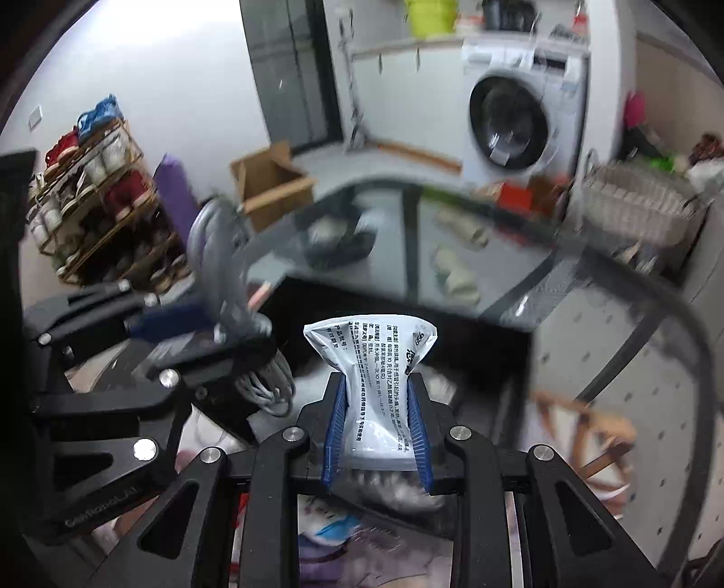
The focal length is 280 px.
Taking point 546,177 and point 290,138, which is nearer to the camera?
point 546,177

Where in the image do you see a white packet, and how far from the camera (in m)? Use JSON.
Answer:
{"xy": [376, 362], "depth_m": 0.120}

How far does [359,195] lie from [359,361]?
0.441m

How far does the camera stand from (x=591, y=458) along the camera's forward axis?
0.447ft

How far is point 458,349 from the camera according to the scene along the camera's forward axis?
0.153 metres

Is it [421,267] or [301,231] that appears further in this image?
[301,231]

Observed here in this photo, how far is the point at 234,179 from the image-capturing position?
3.911 ft

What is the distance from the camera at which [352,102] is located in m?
1.732

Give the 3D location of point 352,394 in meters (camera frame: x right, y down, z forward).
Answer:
(-0.010, 0.035, 0.116)

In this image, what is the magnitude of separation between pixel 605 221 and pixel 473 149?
2.599 ft

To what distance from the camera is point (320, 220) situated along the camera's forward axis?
1.477 ft

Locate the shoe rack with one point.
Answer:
(91, 204)

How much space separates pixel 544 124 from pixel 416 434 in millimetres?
1146

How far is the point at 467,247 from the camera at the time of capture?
0.364 m

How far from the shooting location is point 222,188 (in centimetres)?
118.7

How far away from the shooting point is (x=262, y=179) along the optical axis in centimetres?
121.9

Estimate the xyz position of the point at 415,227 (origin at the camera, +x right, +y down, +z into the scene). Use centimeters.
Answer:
(6.3, -13.3, 41.4)

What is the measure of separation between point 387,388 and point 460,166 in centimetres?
168.4

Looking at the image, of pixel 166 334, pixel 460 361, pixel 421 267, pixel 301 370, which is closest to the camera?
pixel 166 334
